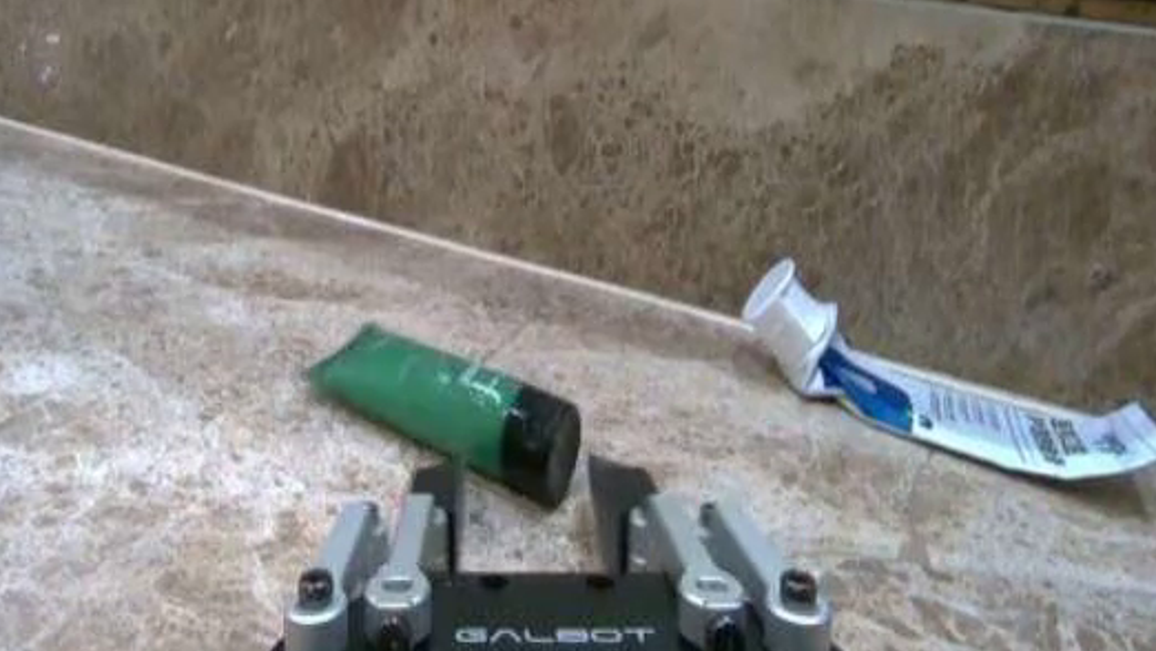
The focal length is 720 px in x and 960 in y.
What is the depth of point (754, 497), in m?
0.24
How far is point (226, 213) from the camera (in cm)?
40.8
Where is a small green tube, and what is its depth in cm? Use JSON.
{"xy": [432, 397], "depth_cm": 24.1}
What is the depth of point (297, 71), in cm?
41.7
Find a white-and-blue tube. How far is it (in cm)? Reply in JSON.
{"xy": [953, 401], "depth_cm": 30.3}
